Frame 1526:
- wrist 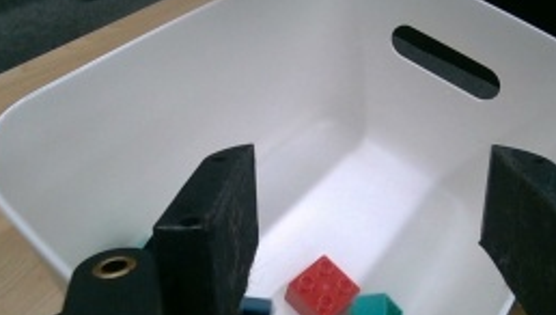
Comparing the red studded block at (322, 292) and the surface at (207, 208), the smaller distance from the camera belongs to the surface at (207, 208).
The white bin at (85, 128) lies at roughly 209mm from the camera.
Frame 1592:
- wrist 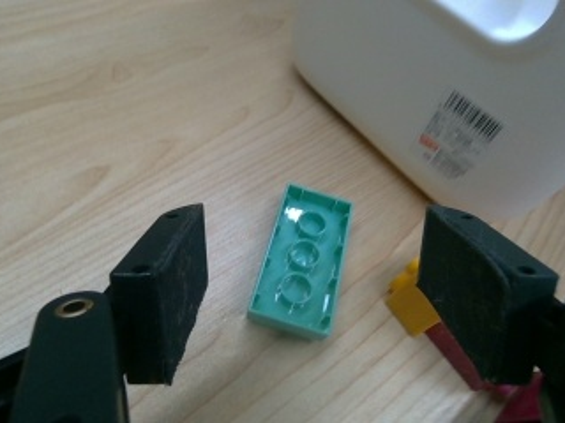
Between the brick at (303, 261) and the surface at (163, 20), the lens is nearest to the brick at (303, 261).
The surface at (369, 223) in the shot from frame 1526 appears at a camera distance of 333mm.
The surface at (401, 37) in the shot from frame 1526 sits 1261mm from the camera.
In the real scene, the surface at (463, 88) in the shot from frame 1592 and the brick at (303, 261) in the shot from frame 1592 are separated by 94mm, point to point.
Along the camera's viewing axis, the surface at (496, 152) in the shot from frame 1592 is 154mm out.
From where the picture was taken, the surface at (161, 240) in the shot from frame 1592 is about 81mm away.
